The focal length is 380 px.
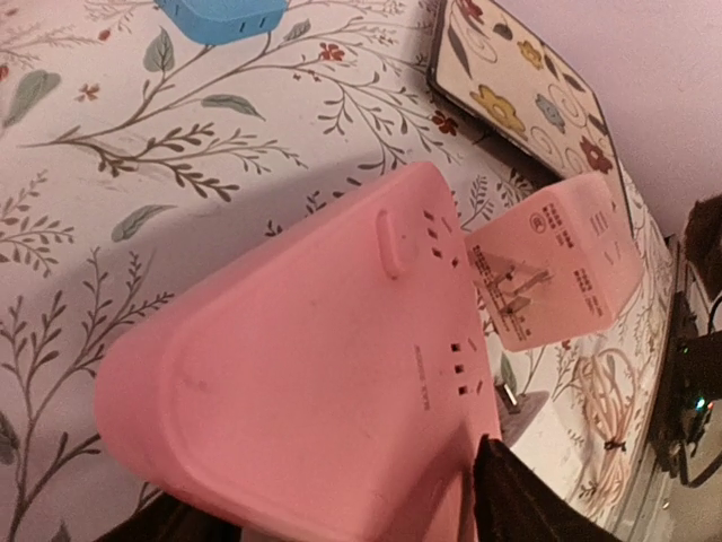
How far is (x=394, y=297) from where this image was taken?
3.44 inches

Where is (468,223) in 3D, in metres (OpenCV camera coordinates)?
(0.056, -0.021, 0.186)

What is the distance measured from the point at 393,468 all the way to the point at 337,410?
20 mm

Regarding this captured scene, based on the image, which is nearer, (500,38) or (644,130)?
(500,38)

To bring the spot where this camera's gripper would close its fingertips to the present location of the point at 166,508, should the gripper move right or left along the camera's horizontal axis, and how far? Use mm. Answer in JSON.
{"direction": "left", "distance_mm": 37}

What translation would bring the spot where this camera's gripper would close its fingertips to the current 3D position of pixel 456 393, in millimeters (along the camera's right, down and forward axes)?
(27, -17, 5)

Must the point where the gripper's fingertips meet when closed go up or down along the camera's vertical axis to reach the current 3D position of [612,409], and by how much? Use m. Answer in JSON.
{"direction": "down", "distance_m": 0.040}

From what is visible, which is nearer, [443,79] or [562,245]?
[562,245]

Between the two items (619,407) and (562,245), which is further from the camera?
(619,407)

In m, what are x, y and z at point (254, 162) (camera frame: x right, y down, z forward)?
(-0.040, -0.040, 0.142)

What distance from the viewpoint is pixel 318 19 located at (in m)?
0.192

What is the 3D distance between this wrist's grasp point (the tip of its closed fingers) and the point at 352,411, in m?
0.039

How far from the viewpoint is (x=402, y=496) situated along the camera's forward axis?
68 millimetres

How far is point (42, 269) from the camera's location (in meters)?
0.093

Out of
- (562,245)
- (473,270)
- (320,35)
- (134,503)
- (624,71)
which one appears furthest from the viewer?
(624,71)

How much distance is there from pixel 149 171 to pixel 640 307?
34.7 cm

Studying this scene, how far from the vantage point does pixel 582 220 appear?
12.9cm

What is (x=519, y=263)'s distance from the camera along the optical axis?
0.481 ft

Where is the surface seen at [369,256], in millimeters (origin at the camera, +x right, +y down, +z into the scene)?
(3, -2, 84)

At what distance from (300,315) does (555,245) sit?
11.1 cm

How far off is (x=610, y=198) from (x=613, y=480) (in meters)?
0.175

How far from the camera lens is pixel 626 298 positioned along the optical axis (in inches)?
5.11

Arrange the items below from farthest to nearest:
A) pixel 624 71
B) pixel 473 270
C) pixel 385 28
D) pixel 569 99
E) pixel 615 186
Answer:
pixel 624 71 → pixel 569 99 → pixel 615 186 → pixel 385 28 → pixel 473 270

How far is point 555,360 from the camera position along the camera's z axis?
18.4 centimetres

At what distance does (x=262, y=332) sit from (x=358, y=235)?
3.5 cm

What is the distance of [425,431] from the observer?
0.266ft

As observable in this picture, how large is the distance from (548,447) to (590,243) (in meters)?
0.081
